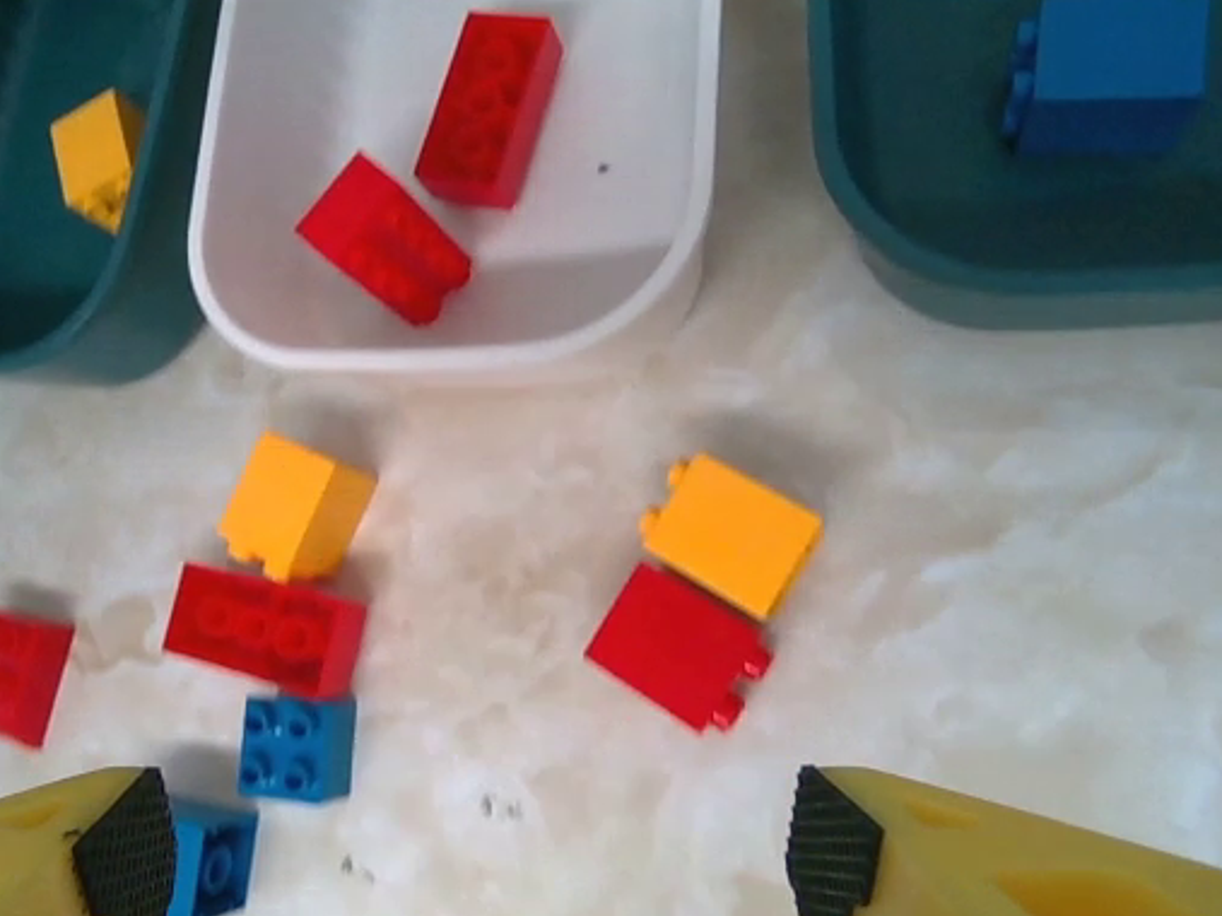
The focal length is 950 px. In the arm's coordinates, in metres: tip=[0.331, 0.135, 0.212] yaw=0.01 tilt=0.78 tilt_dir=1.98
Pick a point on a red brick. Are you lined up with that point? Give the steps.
Red brick: pixel (678, 644)
Where the gripper would land, going straight down: (730, 739)
Error right in the picture ≈ -0.009 m
Error up in the picture ≈ 0.025 m
Picture right, in the arm's axes = (cos(yaw), sin(yaw)) = (cos(0.01), sin(0.01)) = (1.000, 0.010)
Picture up, in the arm's axes = (-sin(yaw), cos(yaw)) = (-0.010, 1.000)
Move = error right · picture right + error up · picture up = -0.009 · (1.000, 0.010) + 0.025 · (-0.010, 1.000) = (-0.009, 0.025) m
Target = tip + move = (0.331, 0.135) + (-0.009, 0.025) = (0.322, 0.160) m
Length of the move = √((-0.009)² + 0.025²) = 0.027 m
Lined up (within 0.02 m)? 0.027 ≥ 0.02, so no
